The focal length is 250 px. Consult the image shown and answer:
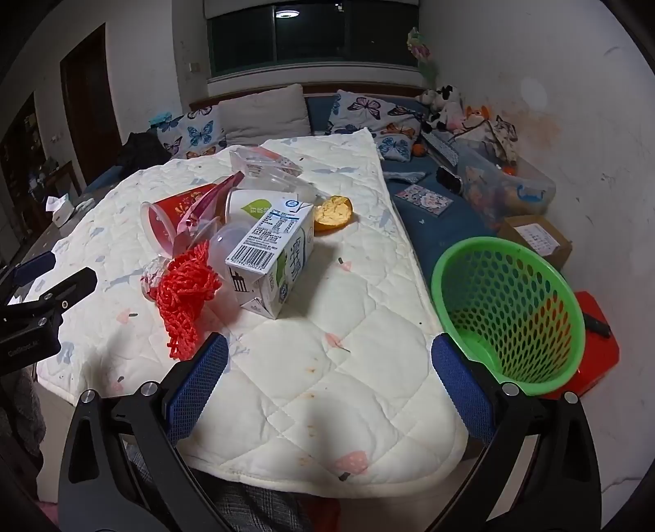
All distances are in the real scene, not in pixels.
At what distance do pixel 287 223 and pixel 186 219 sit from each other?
0.363 ft

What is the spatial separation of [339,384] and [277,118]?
1.605m

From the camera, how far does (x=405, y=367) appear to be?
0.620 feet

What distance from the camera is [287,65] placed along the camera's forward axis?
1.763 metres

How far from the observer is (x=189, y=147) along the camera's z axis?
56.19 inches

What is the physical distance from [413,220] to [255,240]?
765 millimetres

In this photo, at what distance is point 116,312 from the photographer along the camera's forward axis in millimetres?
225

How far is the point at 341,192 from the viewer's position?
0.402 meters

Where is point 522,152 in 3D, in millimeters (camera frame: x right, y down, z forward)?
(884, -511, 819)

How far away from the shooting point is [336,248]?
11.76 inches

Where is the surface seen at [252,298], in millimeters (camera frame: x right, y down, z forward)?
(-68, 31, 216)

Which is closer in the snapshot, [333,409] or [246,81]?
[333,409]

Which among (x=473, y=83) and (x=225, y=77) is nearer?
(x=473, y=83)

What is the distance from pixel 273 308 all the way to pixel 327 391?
0.283 feet

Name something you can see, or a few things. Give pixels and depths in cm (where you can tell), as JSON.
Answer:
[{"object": "red stool", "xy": [594, 348]}, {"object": "green basket", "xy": [512, 311], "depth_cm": 38.6}, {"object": "cardboard box", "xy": [536, 240], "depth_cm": 68.4}, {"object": "carton", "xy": [274, 254], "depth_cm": 19.8}, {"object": "net", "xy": [186, 295]}, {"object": "orange peel", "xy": [334, 213], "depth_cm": 33.5}]

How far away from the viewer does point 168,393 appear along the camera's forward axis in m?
0.062

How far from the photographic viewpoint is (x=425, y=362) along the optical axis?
0.190 meters

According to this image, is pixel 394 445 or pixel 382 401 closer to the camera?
pixel 394 445
